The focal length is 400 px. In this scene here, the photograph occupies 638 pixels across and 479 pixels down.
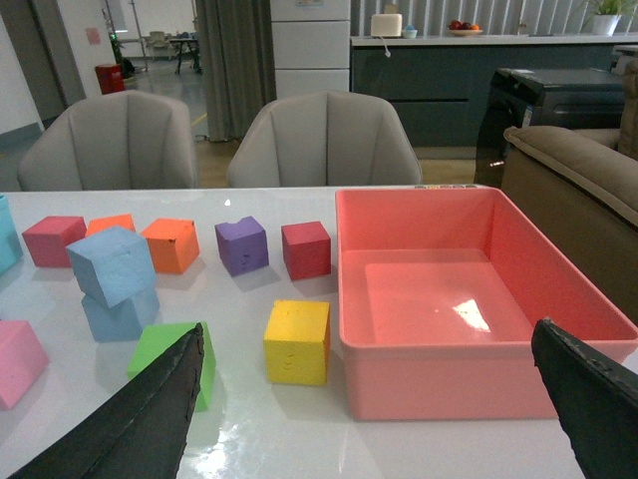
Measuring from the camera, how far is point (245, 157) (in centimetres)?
97.9

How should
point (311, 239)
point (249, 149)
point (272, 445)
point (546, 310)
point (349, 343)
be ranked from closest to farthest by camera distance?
point (349, 343) → point (272, 445) → point (546, 310) → point (311, 239) → point (249, 149)

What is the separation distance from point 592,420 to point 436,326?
416 mm

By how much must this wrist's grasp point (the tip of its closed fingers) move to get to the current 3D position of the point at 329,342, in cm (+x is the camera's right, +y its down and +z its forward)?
(0.3, 8.2, 32.3)

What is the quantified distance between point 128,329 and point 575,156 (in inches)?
56.26

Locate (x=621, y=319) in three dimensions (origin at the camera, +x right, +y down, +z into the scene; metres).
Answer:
(0.259, 0.065, 0.337)

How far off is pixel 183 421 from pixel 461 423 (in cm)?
34.9

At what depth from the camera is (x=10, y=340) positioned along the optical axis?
0.384 m

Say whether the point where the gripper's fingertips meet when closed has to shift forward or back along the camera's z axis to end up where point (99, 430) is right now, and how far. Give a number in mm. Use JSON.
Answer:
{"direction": "back", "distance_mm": 34}

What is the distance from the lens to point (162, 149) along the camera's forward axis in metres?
1.046

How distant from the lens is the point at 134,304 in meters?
0.439

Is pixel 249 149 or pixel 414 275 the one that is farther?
pixel 249 149

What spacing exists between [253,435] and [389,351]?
0.154m

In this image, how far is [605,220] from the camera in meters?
1.130

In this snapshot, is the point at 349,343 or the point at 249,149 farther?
the point at 249,149

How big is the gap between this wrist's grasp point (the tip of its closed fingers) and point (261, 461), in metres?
0.299

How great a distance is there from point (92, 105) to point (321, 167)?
0.645 metres

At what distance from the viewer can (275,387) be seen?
1.342 feet

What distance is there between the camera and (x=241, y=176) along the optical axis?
972 millimetres

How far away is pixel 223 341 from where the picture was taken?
1.538ft

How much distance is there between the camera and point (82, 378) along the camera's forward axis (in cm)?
42.3

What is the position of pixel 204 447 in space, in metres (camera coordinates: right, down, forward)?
(-0.103, 0.182, 0.354)

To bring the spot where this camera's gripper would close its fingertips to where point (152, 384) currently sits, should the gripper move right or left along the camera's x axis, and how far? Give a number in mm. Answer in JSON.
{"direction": "left", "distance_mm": 41}

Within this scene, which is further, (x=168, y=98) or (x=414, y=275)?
(x=168, y=98)

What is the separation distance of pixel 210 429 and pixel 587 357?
1.182ft

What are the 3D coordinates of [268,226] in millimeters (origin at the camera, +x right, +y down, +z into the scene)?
(-92, -33, 720)

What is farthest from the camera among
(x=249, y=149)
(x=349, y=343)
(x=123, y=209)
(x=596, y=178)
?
(x=596, y=178)
